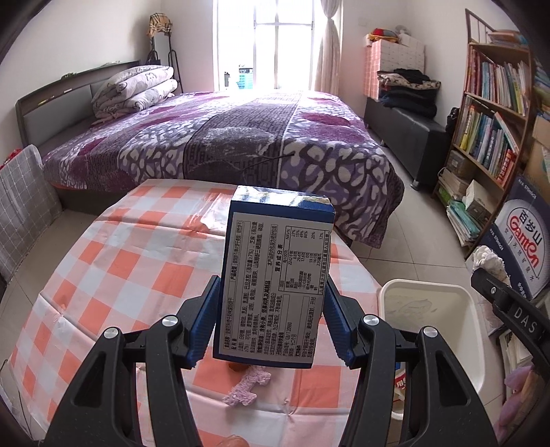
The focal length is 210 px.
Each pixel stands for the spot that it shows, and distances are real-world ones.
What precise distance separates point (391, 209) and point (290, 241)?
53.9cm

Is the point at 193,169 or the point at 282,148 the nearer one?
the point at 282,148

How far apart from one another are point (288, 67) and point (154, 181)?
2.239 metres

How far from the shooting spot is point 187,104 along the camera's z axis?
1.075m

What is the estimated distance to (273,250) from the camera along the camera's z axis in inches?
4.13

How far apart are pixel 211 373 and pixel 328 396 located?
5.33 inches

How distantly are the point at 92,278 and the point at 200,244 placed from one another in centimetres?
22.2

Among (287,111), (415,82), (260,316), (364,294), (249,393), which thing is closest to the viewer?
(260,316)

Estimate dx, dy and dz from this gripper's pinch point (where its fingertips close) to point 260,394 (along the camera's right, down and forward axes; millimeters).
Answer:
(-11, 149, 49)

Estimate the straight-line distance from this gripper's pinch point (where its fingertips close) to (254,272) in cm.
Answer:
3.1

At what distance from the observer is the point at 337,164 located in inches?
17.90

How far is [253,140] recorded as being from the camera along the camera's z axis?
486 mm

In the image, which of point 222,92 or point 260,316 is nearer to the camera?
point 260,316

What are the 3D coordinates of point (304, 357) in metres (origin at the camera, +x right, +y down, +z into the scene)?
(0.018, 0.070, 0.098)

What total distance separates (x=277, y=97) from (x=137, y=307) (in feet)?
4.081

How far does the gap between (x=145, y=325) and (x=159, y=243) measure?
0.152 meters

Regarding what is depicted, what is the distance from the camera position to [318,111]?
2.477 ft

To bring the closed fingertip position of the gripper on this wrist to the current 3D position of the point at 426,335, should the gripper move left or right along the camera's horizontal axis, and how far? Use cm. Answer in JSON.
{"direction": "right", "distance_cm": 6.0}

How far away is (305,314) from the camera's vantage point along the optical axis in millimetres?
101

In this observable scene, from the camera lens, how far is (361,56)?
5.080ft

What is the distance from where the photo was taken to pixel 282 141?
1.568 ft

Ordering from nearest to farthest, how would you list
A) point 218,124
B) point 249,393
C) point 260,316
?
point 260,316
point 249,393
point 218,124

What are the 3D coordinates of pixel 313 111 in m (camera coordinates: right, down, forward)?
(0.170, -0.463, 0.746)

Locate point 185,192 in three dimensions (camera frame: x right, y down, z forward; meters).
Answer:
(-0.198, -0.082, 0.457)

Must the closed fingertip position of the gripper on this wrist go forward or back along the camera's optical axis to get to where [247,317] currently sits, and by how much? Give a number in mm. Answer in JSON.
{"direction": "back", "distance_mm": 30}

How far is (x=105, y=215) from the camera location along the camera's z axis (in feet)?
1.299

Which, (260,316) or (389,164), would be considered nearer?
(260,316)
